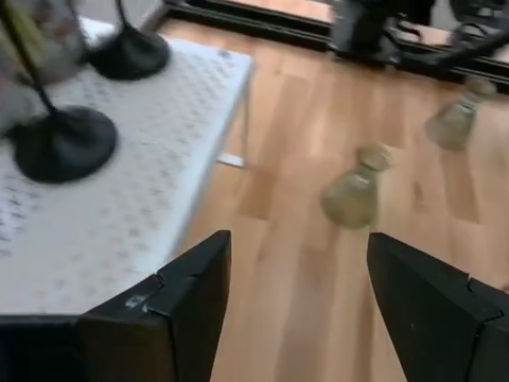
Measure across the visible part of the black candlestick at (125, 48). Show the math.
Physical size ≈ 5.0 cm
Opposite edges: (101, 75), (140, 33)
Apparent size = √((140 - 101)² + (75 - 33)²) = 57 px
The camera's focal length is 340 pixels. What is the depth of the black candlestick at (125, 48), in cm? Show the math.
Distance from the camera = focal length · physical size / apparent size = 340 · 5.0 / 57 = 29.8 cm
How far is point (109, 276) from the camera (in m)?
0.194
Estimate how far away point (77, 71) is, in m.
0.288
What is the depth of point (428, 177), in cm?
48.0
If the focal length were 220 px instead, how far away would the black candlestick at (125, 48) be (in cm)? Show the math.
Distance from the camera = focal length · physical size / apparent size = 220 · 5.0 / 57 = 19.3 cm
